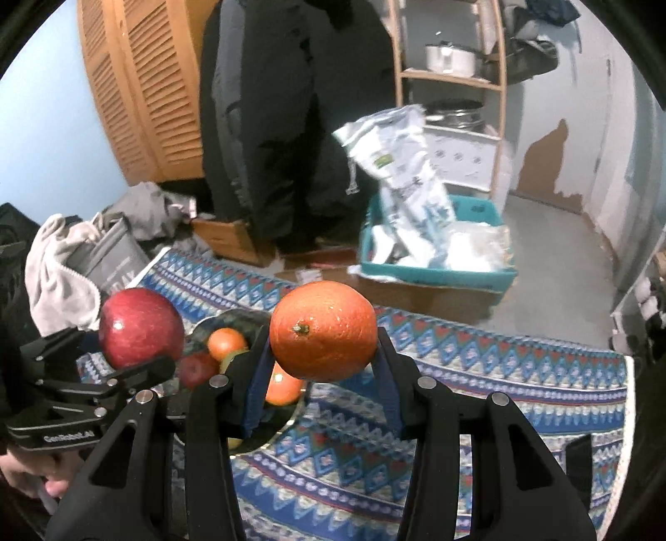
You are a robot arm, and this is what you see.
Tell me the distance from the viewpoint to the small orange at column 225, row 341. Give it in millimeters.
~365 millimeters

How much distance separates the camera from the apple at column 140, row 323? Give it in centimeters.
~13.1 centimeters

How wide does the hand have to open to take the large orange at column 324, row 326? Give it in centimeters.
~4.3 centimeters

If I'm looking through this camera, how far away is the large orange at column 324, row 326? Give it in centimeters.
~9.1 centimeters

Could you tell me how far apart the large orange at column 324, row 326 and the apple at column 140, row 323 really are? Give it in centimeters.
~12.4 centimeters

